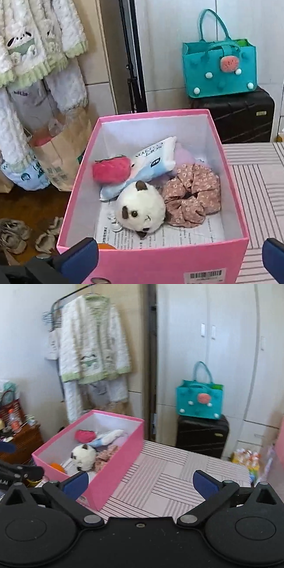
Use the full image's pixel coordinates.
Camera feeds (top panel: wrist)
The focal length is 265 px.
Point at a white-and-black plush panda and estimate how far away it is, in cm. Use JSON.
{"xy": [141, 210], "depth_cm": 35.4}
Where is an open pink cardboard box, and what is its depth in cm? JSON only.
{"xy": [155, 267], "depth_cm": 27.6}
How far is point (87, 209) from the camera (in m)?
0.370
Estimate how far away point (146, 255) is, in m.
0.257
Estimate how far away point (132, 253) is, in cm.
25.4
